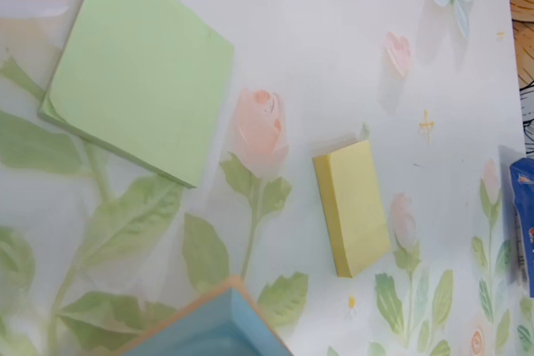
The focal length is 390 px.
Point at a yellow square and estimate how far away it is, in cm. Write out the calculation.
Location: (358, 234)
Endpoints: (341, 149), (366, 267)
Span in pixels = sqrt((366 - 341)**2 + (267 - 149)**2) = 121 px
Actual span ~ 7.7 cm
Depth = focal length * actual span / span in pixels = 390 * 7.7 / 121 = 24.8 cm
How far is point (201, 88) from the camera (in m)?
0.203
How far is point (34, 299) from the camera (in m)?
0.151
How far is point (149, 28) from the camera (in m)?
0.187
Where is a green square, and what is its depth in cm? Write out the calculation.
Location: (143, 68)
Endpoints: (70, 35), (223, 96)
Span in pixels = sqrt((223 - 70)**2 + (96 - 35)**2) = 165 px
Actual span ~ 8.0 cm
Depth = focal length * actual span / span in pixels = 390 * 8.0 / 165 = 18.9 cm
